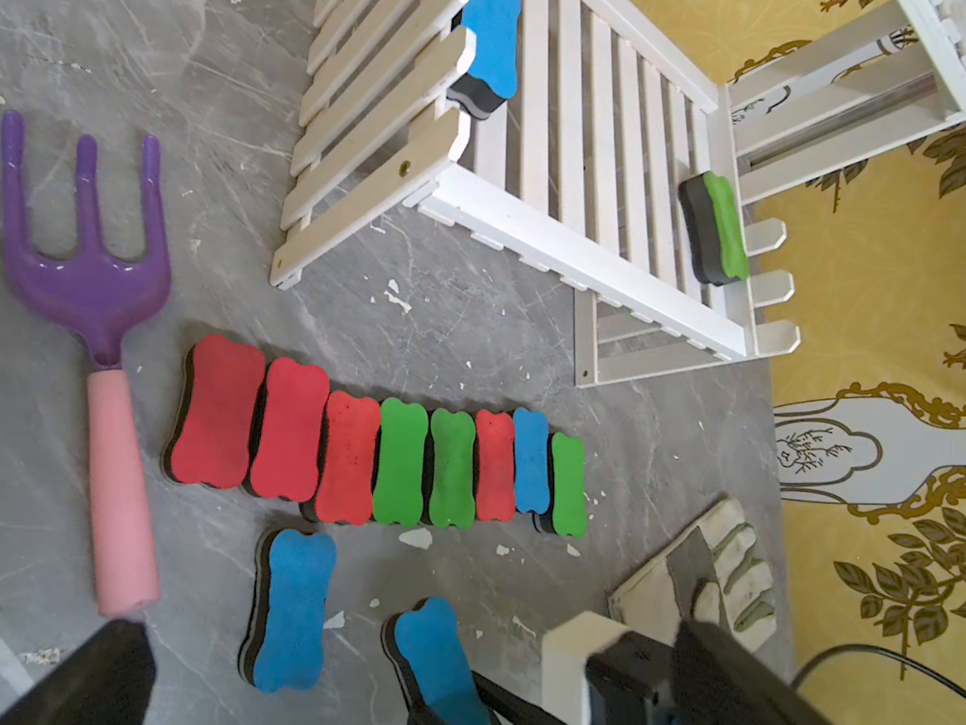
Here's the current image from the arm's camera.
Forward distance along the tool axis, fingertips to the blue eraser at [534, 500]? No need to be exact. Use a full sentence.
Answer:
Measured along the approach axis, the fingertips are short of the blue eraser at [534, 500] by 10 inches.
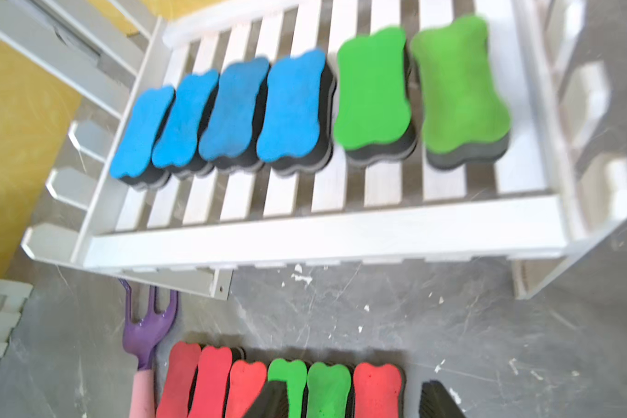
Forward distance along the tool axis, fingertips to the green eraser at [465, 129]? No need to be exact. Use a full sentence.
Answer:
Measured along the approach axis, the fingertips are short of the green eraser at [465, 129] by 3 inches.
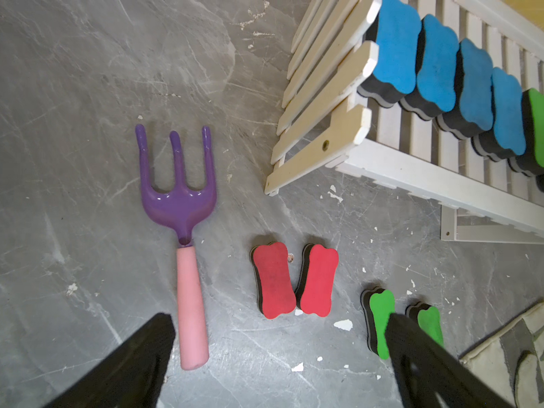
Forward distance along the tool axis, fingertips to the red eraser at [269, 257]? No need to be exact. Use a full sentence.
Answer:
Measured along the approach axis, the fingertips are short of the red eraser at [269, 257] by 5 inches.
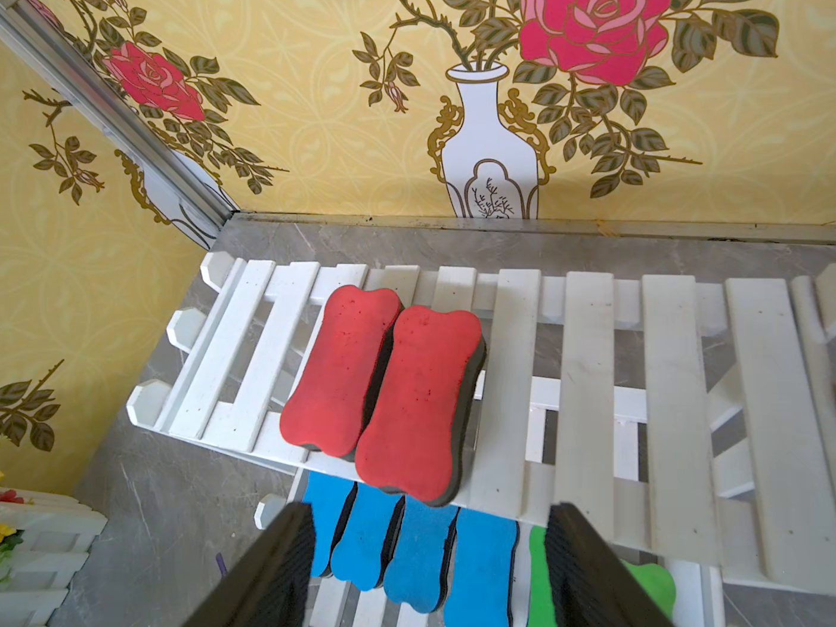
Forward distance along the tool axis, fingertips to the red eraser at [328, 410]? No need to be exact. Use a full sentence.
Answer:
Measured along the approach axis, the fingertips are short of the red eraser at [328, 410] by 2 inches.
